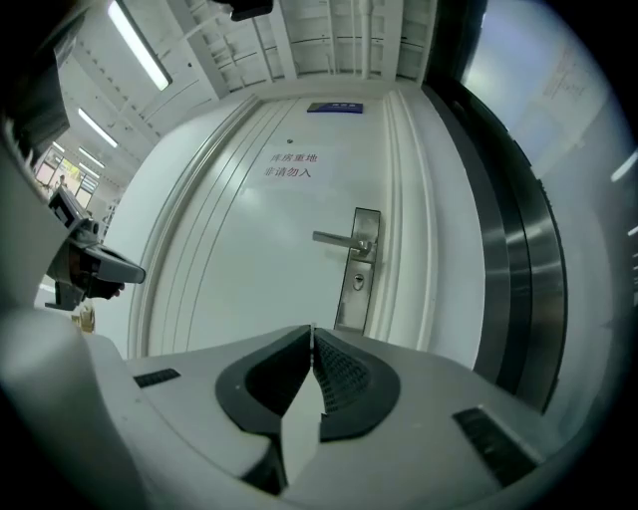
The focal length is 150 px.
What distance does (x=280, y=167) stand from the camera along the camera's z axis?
50.7 centimetres

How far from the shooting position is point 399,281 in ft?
1.008

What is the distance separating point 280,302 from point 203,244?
35.5 cm

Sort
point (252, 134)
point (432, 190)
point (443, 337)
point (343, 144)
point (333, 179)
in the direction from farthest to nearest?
point (252, 134), point (343, 144), point (333, 179), point (432, 190), point (443, 337)

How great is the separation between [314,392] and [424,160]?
2.397 feet

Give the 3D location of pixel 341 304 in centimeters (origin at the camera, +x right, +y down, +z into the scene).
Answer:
(5.4, 12.0, 34.0)

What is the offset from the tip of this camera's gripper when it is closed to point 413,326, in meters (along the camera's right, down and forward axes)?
(0.203, 0.098, 0.157)

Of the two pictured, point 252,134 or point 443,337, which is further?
point 252,134

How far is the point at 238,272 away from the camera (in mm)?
402

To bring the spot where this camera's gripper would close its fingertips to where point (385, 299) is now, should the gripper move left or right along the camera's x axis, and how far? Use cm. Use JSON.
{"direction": "right", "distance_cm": 15.5}

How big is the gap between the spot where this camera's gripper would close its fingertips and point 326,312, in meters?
0.253

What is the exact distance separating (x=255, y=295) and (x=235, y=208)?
312 millimetres

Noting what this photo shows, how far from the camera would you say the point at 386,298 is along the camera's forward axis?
310mm

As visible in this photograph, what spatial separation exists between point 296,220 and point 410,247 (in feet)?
1.016

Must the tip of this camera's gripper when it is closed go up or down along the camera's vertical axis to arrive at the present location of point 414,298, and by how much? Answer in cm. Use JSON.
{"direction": "down", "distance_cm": 4.3}

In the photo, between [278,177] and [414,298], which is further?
[278,177]

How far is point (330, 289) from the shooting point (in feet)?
1.174

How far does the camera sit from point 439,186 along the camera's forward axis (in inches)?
14.22

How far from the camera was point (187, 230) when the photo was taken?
1.596 ft

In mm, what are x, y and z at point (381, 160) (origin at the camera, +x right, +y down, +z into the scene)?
(223, -329, 461)

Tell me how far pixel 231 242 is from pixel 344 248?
346 millimetres

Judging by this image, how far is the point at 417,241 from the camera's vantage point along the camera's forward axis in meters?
0.317

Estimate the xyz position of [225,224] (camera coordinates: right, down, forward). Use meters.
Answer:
(-0.317, -0.099, 0.462)

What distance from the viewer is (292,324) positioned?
342mm

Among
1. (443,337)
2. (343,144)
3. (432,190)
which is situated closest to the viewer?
(443,337)

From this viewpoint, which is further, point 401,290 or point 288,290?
point 288,290

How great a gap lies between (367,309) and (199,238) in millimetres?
591
